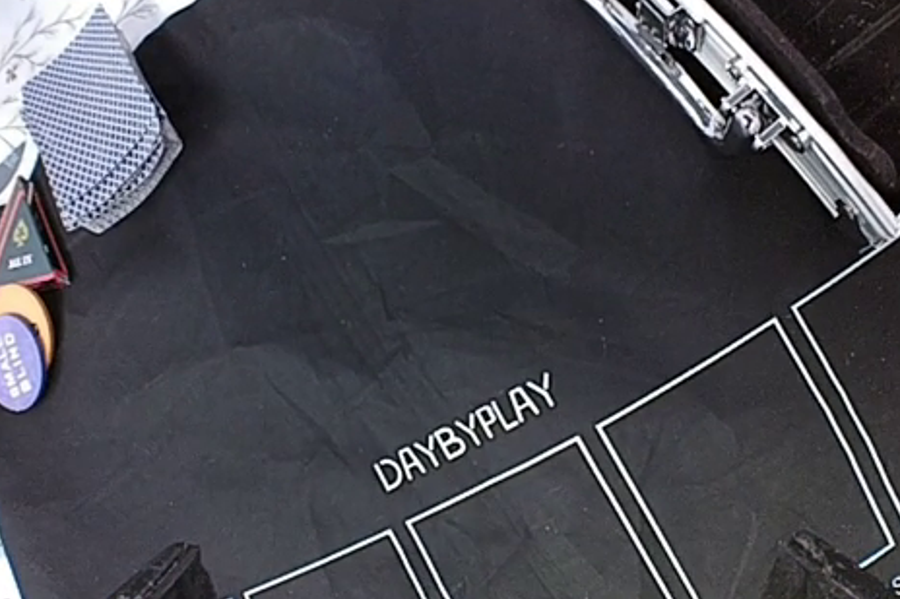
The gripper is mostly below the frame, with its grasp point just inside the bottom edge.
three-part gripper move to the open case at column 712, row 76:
78 mm to the right, then 49 mm up, then 153 mm forward
